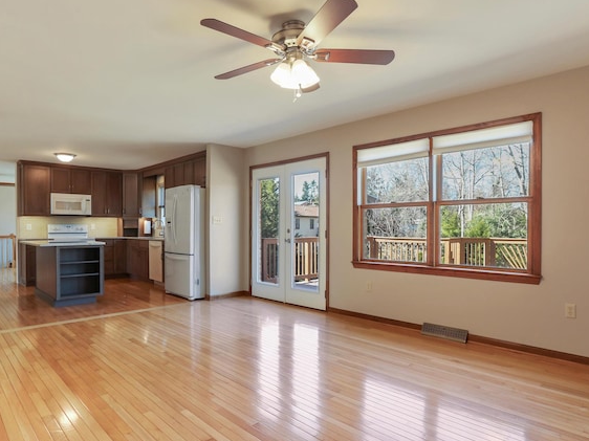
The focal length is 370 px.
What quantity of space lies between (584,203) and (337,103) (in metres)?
2.42

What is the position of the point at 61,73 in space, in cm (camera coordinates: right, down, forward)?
(-195, -123, 312)

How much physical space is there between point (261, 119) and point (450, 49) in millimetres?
2418

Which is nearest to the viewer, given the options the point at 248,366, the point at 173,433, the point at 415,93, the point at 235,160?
the point at 173,433

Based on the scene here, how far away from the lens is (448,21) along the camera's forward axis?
2349 millimetres

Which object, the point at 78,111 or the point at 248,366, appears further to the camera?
the point at 78,111

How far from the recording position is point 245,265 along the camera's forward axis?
6146 mm

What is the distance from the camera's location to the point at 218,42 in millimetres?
2599

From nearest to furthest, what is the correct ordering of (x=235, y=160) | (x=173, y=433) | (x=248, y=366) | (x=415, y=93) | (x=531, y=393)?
(x=173, y=433) < (x=531, y=393) < (x=248, y=366) < (x=415, y=93) < (x=235, y=160)

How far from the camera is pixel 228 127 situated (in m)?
4.91

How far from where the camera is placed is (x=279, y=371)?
2.92 meters

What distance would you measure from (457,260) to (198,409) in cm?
297

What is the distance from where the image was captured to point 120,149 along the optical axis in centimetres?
626

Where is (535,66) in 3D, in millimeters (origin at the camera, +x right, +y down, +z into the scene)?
(1981, -1269, 3022)

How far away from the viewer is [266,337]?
150 inches

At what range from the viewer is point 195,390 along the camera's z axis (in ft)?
8.48

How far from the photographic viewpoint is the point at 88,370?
9.62 feet

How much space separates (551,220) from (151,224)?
7731 mm

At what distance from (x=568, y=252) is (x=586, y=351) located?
0.81 m

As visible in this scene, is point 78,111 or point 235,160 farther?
point 235,160

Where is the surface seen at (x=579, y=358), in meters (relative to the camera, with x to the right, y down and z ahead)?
(2.35, 1.14, 3.02)

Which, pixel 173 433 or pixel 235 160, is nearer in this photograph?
pixel 173 433

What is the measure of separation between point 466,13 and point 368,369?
8.53 ft
